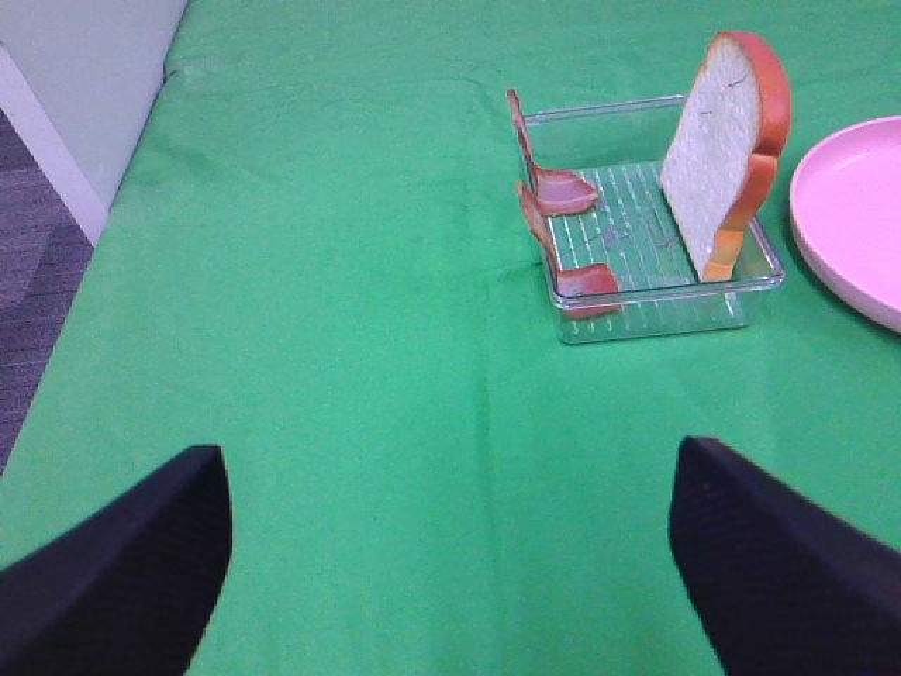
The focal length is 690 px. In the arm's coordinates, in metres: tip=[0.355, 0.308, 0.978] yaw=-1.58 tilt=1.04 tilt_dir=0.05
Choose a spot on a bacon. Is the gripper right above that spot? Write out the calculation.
Bacon: at (556, 190)
Spot straight below the gripper: below the picture
Gap right in the picture ≈ 0.066 m
Gap up in the picture ≈ 0.349 m
Picture right, in the arm's axes = (cos(yaw), sin(yaw)) = (cos(-1.58), sin(-1.58)) = (-0.009, -1.000)
Picture up, in the arm's axes = (-sin(yaw), cos(yaw)) = (1.000, -0.009)
Move = gap right * picture right + gap up * picture up = 0.066 * (-0.009, -1.000) + 0.349 * (1.000, -0.009) = (0.348, -0.069) m
Target = tip + move = (0.355, 0.308) + (0.348, -0.069) = (0.703, 0.239) m
Distance to move = sqrt(0.348^2 + (-0.069)^2) = 0.355 m
Lined up (within 0.02 m)? 0.355 >= 0.02, so no
